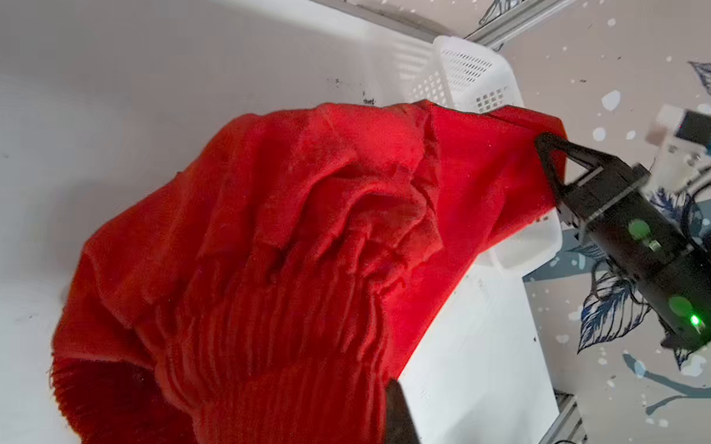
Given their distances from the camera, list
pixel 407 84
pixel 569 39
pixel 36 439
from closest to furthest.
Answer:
pixel 36 439 → pixel 407 84 → pixel 569 39

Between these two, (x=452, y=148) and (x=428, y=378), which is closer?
(x=452, y=148)

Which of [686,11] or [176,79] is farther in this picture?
[686,11]

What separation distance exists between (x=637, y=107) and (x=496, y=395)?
52.3cm

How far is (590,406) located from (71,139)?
3.085 feet

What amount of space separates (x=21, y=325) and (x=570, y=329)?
85.4 cm

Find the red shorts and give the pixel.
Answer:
[275, 255]

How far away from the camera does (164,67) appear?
385 millimetres

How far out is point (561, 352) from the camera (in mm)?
829

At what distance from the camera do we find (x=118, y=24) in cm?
36.3

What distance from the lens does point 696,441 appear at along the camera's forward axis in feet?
2.244

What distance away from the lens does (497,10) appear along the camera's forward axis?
2.531ft

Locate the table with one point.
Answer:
(57, 74)

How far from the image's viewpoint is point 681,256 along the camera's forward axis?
313mm

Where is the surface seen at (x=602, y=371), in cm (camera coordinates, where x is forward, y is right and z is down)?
(77.6, 48.0, 26.5)

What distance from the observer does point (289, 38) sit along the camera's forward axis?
50.2cm

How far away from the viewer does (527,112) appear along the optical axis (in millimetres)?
410

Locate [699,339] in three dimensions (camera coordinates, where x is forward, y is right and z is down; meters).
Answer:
(0.306, 0.268, 0.084)

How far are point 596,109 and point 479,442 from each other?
57.6 centimetres
